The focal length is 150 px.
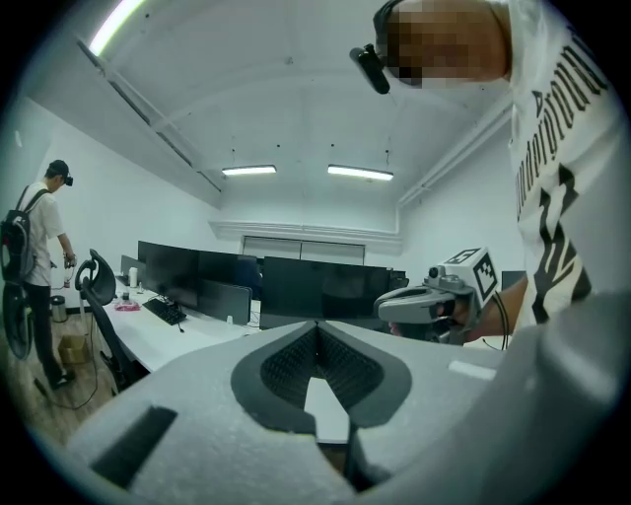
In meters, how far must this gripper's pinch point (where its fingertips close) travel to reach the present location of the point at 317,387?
0.567

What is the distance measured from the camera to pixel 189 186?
2.879 m

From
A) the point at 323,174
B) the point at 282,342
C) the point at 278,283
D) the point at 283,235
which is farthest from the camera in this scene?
the point at 283,235

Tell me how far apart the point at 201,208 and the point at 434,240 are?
18.324ft

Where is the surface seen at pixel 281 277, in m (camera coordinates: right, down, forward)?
(-0.159, 0.138, 0.685)

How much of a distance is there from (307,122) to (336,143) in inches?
27.11

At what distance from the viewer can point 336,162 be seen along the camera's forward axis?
2990 millimetres

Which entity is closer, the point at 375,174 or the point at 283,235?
the point at 375,174

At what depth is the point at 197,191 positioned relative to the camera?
10.435ft

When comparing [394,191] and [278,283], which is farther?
[394,191]

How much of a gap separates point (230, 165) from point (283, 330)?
4.274m

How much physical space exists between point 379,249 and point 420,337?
13.211ft

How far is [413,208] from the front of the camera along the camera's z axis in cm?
325.2

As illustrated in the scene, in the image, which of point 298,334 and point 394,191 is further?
point 394,191

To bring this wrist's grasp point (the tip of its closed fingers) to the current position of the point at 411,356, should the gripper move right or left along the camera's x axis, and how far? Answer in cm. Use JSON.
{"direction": "right", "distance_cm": 3.3}

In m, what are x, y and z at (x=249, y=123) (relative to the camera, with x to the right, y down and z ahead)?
(-1.169, -2.241, 2.069)

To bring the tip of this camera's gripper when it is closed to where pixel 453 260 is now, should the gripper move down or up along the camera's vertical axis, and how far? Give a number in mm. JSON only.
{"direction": "up", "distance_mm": 33}

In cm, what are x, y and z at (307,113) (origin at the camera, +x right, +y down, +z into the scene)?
(-13.0, -216.6, 189.9)

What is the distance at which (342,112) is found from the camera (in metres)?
1.816

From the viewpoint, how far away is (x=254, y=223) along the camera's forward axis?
3.626m

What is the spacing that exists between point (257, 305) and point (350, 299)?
101.8cm

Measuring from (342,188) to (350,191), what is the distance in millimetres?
228

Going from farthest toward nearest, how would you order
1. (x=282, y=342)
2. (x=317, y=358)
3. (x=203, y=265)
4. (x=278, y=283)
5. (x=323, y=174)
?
(x=323, y=174), (x=203, y=265), (x=278, y=283), (x=317, y=358), (x=282, y=342)

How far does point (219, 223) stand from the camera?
3.698 meters

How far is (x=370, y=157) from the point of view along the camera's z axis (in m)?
2.676

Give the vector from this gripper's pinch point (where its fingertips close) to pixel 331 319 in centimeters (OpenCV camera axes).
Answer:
(7.1, 28.5, 56.0)

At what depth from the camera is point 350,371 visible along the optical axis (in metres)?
0.067
